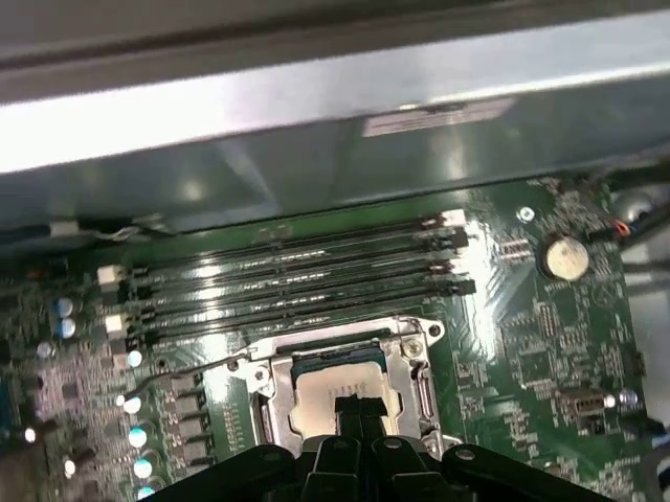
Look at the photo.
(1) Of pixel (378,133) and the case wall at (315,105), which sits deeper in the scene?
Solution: pixel (378,133)
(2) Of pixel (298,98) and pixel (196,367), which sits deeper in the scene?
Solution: pixel (196,367)
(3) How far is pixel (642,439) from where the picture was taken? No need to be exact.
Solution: about 8 inches
